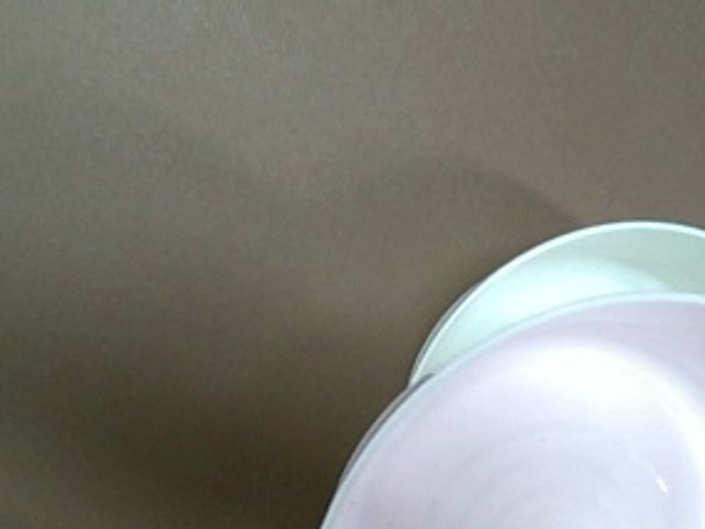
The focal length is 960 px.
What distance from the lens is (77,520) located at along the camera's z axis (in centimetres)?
26.2

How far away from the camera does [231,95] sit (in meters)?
0.256

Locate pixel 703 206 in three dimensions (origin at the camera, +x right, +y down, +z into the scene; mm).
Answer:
(103, -17, 279)

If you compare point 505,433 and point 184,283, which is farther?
point 184,283

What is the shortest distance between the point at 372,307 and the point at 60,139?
0.094 metres

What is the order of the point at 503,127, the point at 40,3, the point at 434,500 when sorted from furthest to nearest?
the point at 503,127 > the point at 40,3 > the point at 434,500

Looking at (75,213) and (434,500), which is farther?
(75,213)

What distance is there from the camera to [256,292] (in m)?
0.263

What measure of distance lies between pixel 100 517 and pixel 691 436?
15.8 cm

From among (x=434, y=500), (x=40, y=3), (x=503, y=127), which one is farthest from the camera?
(x=503, y=127)

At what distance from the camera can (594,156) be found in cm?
27.3

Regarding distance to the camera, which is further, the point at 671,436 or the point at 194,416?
the point at 194,416

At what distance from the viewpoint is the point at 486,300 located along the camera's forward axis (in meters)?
0.267

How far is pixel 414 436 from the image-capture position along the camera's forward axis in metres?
0.194

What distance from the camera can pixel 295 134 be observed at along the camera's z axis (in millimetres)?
260

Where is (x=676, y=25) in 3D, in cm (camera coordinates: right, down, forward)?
(9.2, -6.8, 27.2)

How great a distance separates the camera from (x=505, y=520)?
0.198 metres

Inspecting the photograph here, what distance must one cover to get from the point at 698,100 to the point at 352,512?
0.163m

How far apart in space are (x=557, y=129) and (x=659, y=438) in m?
0.104

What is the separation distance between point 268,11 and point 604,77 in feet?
0.314

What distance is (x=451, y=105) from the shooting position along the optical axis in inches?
10.44

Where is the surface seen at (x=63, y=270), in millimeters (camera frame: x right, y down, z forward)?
(-77, 2, 255)

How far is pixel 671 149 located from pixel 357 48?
0.096 metres
